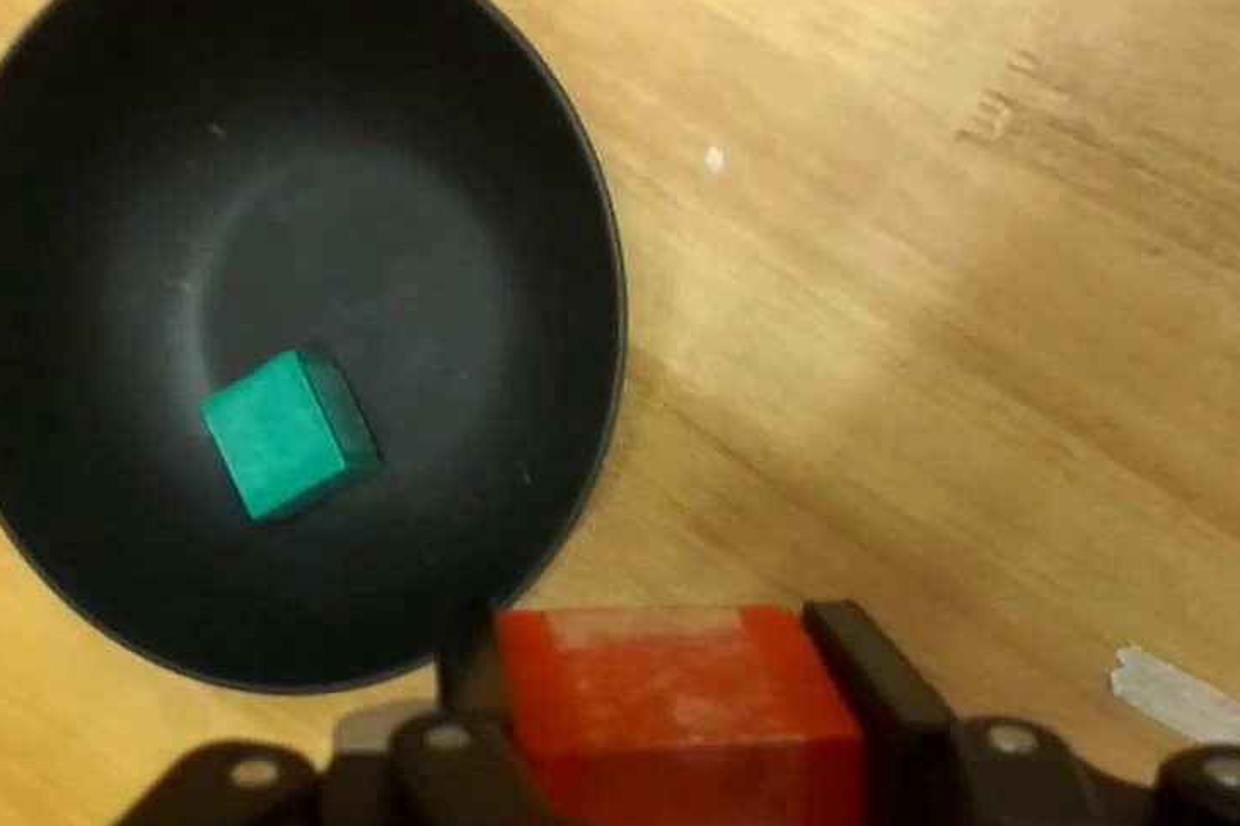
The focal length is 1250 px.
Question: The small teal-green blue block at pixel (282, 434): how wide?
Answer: About 0.038 m.

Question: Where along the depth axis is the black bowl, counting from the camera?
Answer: Its depth is about 0.336 m.

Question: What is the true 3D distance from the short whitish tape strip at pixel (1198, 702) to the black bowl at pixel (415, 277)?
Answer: 0.222 m

